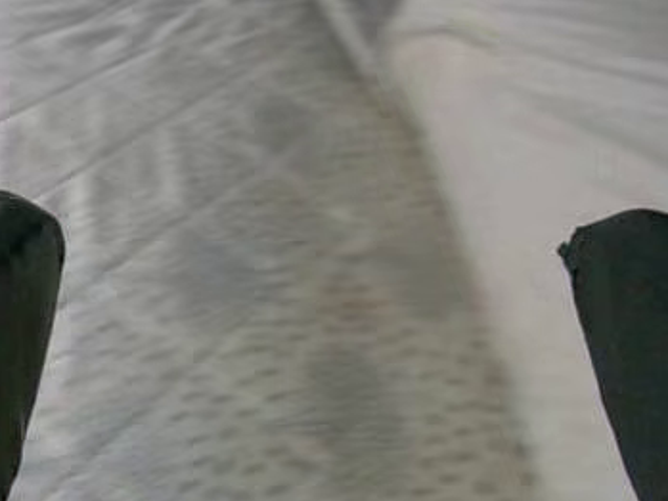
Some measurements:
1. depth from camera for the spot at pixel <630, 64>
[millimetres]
527 mm
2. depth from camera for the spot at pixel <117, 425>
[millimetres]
470 mm
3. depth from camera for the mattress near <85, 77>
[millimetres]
705 mm
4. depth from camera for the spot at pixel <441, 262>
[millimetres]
609 mm
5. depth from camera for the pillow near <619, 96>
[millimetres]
505 mm
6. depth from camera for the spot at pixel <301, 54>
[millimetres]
779 mm
